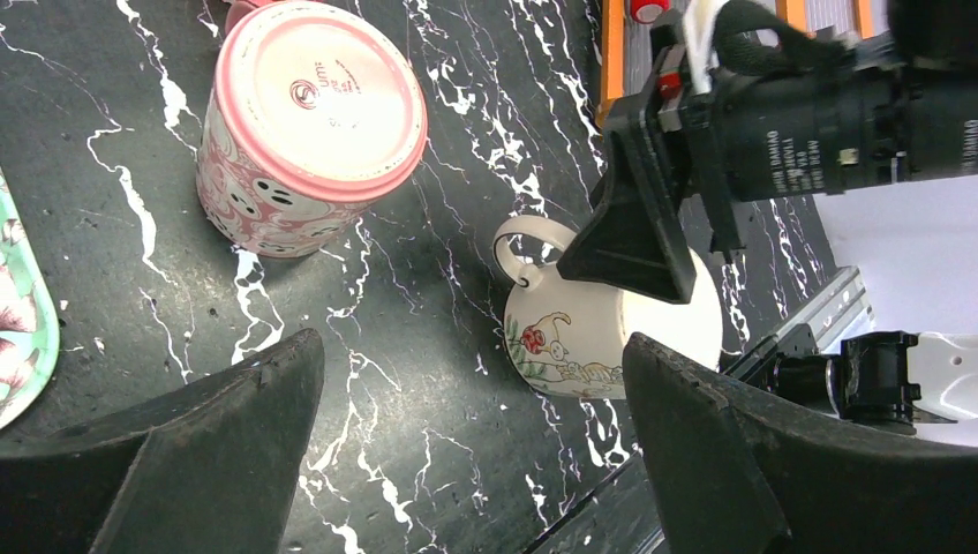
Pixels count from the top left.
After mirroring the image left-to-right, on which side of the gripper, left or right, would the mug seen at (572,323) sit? left
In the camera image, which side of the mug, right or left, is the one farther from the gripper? right
